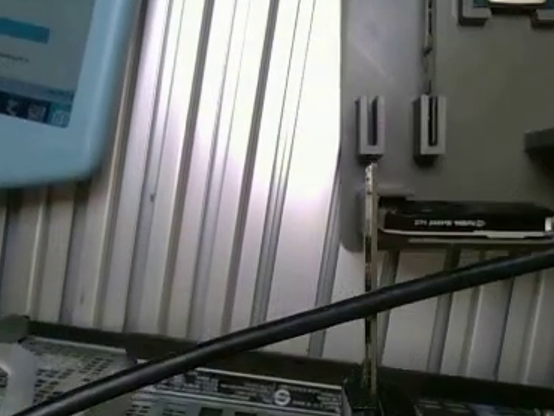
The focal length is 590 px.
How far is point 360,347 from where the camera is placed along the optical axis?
1.229ft

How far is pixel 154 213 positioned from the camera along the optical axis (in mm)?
378

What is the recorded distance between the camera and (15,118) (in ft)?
1.101

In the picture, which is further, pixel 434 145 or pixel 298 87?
pixel 298 87

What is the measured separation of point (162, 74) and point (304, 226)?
0.426 ft

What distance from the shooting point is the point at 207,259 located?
37.7 centimetres

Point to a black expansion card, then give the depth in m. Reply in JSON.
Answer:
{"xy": [464, 219], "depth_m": 0.295}

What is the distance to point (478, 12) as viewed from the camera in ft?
1.165

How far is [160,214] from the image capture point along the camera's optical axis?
378 millimetres

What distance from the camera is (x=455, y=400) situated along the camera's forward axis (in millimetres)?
361

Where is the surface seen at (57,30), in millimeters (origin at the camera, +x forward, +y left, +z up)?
(340, 120, 97)

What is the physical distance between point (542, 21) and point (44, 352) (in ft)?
1.181

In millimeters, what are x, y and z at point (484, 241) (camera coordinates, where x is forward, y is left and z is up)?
(295, -107, -17)

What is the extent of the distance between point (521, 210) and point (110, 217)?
245 mm

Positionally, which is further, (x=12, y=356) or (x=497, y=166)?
(x=497, y=166)

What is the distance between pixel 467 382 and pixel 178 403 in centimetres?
18.1

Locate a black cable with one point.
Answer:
(300, 319)

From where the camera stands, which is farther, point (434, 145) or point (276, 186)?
point (276, 186)

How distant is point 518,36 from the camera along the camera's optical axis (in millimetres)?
365
